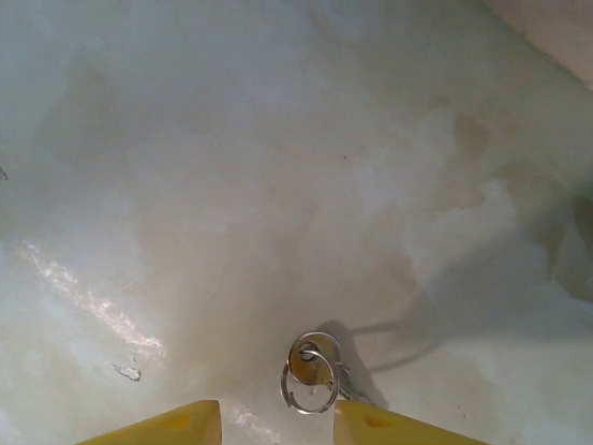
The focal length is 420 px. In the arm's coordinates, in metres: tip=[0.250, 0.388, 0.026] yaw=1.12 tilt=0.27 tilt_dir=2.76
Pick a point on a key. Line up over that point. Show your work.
Key: pixel (310, 368)
Going straight down, the gripper lands at: (279, 385)
Gap right in the picture: about 0.009 m
Gap up in the picture: about 0.005 m
Picture right, in the arm's axes = (cos(yaw), sin(yaw)) = (cos(1.12), sin(1.12)) = (0.436, 0.900)
Picture up, in the arm's axes = (-sin(yaw), cos(yaw)) = (-0.900, 0.436)
Move = gap right * picture right + gap up * picture up = 0.009 * (0.436, 0.900) + 0.005 * (-0.900, 0.436) = (-0.001, 0.010) m
Target = tip + move = (0.250, 0.388) + (-0.001, 0.010) = (0.249, 0.398) m
Distance to move = sqrt((-0.001)^2 + 0.010^2) = 0.010 m
Lined up before the move (within 0.02 m)? 0.010 < 0.02, so yes
